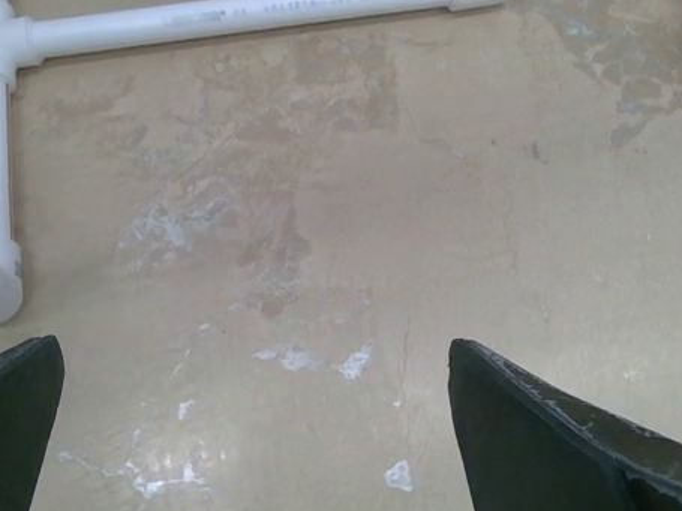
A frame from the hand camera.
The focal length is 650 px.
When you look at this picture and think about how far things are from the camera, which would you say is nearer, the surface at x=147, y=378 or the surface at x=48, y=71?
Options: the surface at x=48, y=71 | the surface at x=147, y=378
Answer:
the surface at x=147, y=378
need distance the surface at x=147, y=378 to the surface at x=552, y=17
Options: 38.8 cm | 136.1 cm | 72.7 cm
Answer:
38.8 cm
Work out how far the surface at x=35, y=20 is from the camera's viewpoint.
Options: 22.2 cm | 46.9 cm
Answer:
46.9 cm
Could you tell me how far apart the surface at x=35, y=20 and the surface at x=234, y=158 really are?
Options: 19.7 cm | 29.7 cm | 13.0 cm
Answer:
19.7 cm
